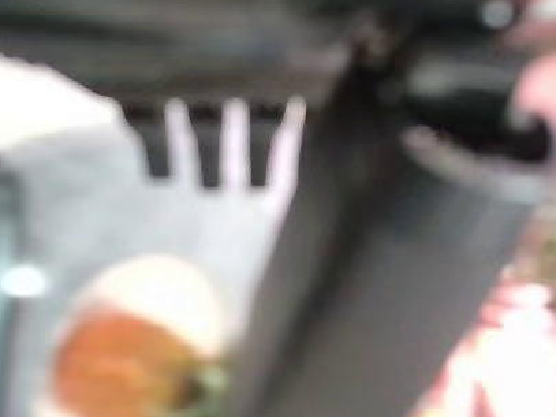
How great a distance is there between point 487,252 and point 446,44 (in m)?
0.027

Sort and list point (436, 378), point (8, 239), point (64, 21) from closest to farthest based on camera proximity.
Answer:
point (64, 21)
point (436, 378)
point (8, 239)

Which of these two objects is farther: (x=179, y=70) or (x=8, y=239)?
(x=8, y=239)

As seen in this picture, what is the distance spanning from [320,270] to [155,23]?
0.134 ft

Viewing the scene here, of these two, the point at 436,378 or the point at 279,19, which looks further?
the point at 436,378

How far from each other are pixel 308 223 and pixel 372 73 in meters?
0.024

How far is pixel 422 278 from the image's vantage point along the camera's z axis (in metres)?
0.058

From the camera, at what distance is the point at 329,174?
0.203 feet

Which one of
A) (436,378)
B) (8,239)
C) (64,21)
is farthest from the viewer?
(8,239)

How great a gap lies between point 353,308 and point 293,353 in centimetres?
1.7

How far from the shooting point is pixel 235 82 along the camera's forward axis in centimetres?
6.3

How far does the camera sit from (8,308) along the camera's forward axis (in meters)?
0.247

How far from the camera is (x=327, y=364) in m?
0.072

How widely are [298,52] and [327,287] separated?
0.034 meters

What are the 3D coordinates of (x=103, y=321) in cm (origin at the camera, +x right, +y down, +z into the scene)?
(-12.6, 8.2, 28.3)

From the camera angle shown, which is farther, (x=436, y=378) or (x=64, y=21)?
(x=436, y=378)

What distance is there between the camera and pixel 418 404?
0.248 ft

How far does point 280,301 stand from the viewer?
7.4 centimetres

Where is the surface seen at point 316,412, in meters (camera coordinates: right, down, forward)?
(0.008, 0.041, 0.081)

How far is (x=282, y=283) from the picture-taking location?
0.242ft

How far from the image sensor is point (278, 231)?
3.06 inches

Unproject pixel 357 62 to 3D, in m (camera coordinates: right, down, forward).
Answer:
(0.011, -0.020, 0.060)

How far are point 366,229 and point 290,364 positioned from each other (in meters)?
0.033
